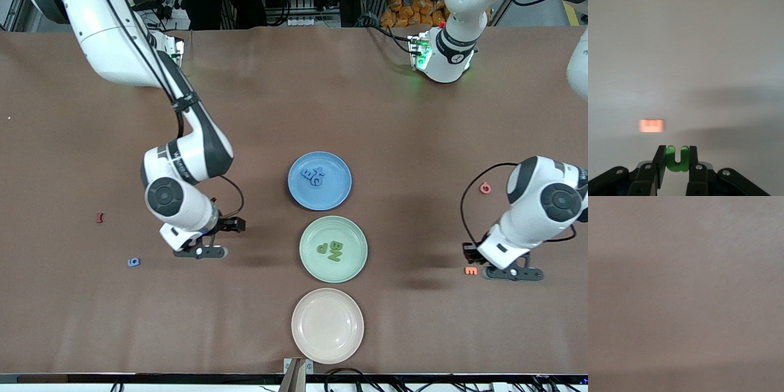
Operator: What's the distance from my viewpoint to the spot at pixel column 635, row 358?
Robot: Roughly 24.8 cm.
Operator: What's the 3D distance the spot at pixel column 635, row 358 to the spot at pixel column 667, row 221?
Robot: Roughly 10.3 cm.
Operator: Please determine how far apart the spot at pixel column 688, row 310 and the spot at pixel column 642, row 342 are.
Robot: Roughly 4.1 cm.
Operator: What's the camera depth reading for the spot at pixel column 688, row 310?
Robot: Roughly 24.8 cm.
